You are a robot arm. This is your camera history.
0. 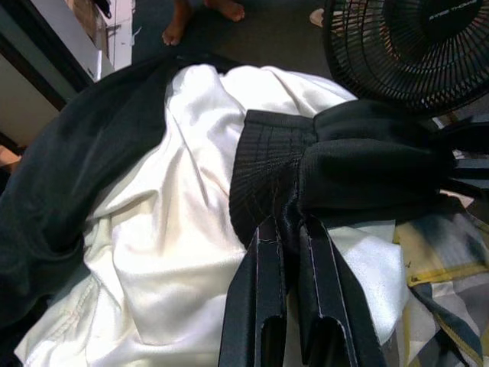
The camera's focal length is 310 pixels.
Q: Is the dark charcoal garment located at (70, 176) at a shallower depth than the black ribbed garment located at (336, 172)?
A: no
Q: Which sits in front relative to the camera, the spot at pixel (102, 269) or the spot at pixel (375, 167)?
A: the spot at pixel (375, 167)
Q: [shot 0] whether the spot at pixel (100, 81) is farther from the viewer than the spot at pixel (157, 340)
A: yes
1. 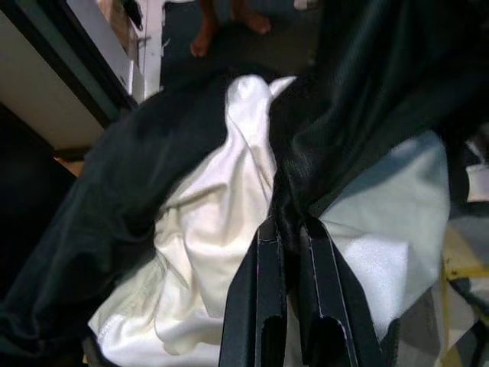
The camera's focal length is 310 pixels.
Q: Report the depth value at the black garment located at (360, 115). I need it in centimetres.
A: roughly 12.0 centimetres
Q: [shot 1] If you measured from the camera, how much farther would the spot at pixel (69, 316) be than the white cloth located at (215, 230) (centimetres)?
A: roughly 3.0 centimetres
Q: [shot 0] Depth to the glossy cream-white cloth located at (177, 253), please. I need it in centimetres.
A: roughly 12.1 centimetres
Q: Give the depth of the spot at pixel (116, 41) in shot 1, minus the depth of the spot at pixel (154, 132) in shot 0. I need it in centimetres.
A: 83.9 centimetres
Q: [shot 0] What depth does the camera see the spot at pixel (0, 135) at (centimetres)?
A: roughly 87.2 centimetres
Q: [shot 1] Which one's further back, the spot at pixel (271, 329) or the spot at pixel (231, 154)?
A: the spot at pixel (231, 154)
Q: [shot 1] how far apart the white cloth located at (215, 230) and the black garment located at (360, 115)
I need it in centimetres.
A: roughly 9.9 centimetres
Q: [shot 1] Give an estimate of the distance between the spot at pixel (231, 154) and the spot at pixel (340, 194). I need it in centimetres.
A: roughly 8.2 centimetres
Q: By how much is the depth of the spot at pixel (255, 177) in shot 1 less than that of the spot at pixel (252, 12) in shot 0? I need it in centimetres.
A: 91.1 centimetres
